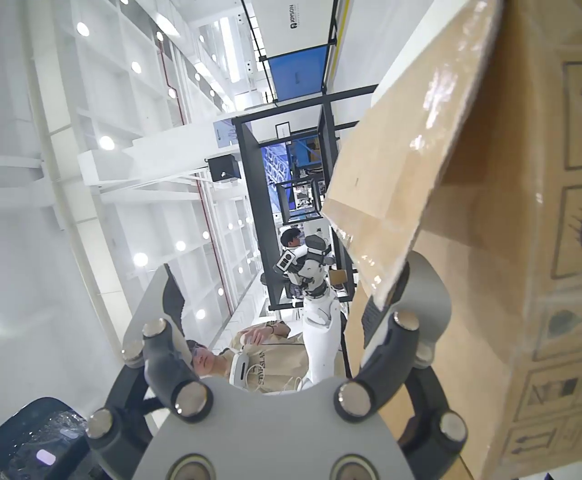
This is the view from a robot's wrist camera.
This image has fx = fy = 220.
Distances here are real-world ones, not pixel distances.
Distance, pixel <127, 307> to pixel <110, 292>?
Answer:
33.3 cm.
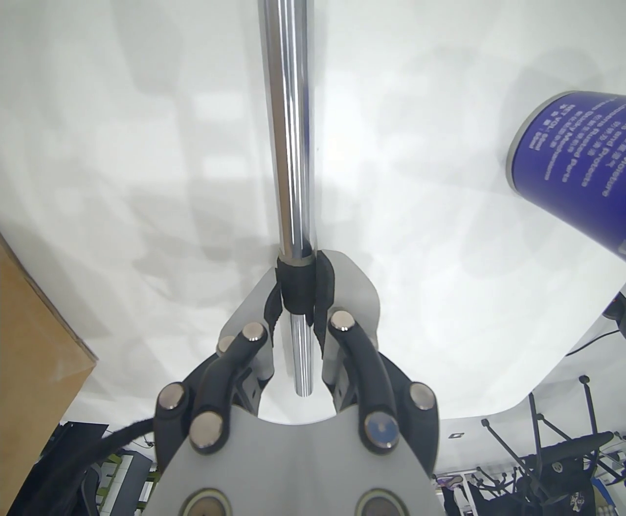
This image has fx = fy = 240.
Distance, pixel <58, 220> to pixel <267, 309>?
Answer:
11.9 cm.
